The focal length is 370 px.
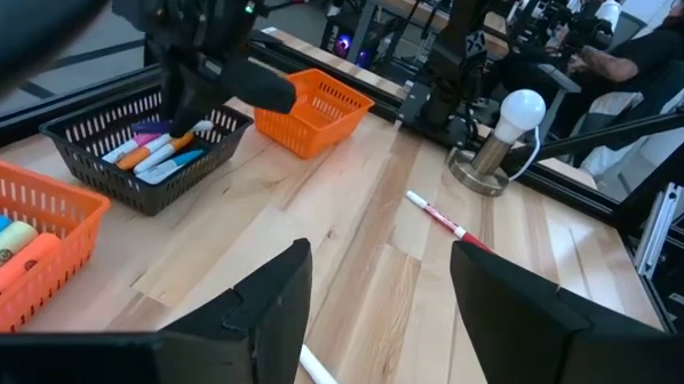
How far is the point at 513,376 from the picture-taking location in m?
0.075

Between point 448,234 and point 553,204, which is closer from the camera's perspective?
point 448,234

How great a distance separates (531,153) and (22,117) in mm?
646

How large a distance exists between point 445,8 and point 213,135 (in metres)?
1.628

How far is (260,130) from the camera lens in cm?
49.3

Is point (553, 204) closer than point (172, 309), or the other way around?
point (172, 309)

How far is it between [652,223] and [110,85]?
770mm

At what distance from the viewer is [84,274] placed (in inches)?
10.85

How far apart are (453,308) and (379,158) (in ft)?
0.808

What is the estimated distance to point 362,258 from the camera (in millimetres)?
377

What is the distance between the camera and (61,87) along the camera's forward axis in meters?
1.820

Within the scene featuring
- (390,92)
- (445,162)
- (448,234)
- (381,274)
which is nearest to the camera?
(381,274)

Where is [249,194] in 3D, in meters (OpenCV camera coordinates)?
(-0.097, 0.003, 0.396)

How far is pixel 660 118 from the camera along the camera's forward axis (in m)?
0.507

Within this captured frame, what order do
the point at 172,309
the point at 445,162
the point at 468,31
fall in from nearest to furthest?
the point at 172,309 < the point at 468,31 < the point at 445,162

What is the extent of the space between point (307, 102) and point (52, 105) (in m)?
0.314

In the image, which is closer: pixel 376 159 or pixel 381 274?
pixel 381 274

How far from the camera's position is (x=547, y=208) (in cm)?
58.8

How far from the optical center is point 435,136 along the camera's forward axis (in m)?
0.617

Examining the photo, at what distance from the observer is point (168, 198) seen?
1.101 feet

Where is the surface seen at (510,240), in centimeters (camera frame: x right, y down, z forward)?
(22.5, 6.5, 48.6)

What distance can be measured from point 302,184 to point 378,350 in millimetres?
208

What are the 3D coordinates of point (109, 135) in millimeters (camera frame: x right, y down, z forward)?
(-225, -55, 363)
